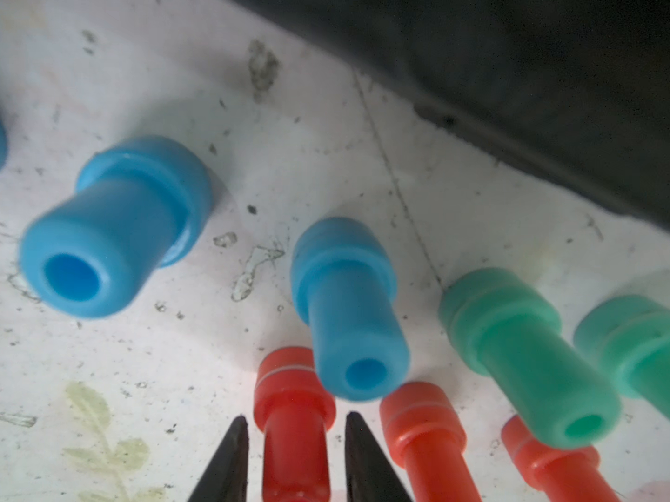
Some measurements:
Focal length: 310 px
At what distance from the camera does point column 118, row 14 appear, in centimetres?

About 5.8 cm

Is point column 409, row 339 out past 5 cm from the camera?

Yes

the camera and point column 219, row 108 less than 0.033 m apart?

No

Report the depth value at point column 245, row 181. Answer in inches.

About 3.0 in

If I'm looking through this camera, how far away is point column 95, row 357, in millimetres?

About 95 mm

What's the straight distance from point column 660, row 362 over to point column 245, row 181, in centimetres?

About 11.9 cm

